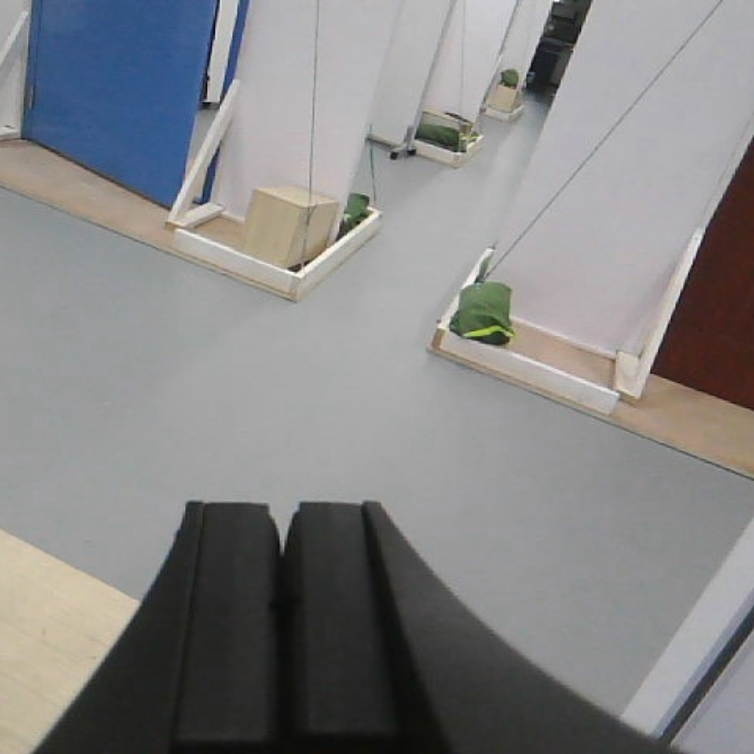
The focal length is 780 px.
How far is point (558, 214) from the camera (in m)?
2.993
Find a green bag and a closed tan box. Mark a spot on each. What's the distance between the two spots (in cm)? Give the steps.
Green bag: pixel (483, 310), depth ≈ 275.0 cm
Closed tan box: pixel (289, 223), depth ≈ 284.1 cm
Offset in the image plane ≈ 75.4 cm
Depth offset = 284.1 − 275.0 = 9.1 cm
Straight-line distance = √(offset in the image plane² + depth offset²) = √(75.4² + 9.1²) = 75.9 cm
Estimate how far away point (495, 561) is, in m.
1.832
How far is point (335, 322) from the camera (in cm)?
279.6
